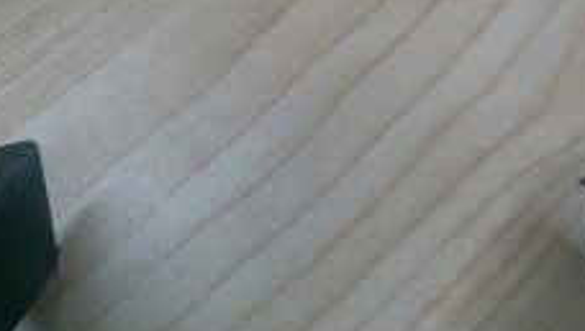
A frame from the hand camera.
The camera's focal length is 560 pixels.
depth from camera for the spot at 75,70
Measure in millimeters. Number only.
111

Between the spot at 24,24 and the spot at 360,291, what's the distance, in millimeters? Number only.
87

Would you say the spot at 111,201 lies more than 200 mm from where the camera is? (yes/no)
no

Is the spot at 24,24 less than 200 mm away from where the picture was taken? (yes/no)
yes

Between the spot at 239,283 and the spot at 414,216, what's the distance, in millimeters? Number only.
33

